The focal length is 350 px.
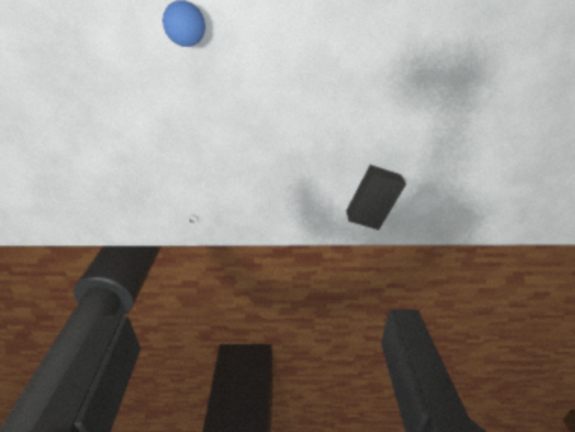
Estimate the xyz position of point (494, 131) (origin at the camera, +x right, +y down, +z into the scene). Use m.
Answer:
(0.242, -0.099, 0.412)

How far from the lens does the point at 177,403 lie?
201.7 centimetres

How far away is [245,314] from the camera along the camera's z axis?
1594mm

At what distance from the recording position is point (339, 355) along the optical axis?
1.757 metres

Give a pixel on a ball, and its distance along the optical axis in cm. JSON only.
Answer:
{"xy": [183, 23], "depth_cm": 31.7}

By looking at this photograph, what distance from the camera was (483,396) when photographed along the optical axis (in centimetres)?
195.4

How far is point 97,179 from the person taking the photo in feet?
1.476

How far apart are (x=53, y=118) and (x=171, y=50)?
167 millimetres

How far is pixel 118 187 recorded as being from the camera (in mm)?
456

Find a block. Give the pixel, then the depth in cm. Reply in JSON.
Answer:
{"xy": [376, 197], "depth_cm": 43.2}

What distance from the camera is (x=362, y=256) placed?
1.401 meters

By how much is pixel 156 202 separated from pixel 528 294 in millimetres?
1637

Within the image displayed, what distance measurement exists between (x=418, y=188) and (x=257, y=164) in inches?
8.22

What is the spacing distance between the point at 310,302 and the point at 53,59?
1343 mm

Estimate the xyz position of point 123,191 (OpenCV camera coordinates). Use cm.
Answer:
(-21.5, -3.2, 46.0)

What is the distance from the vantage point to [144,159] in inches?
17.10
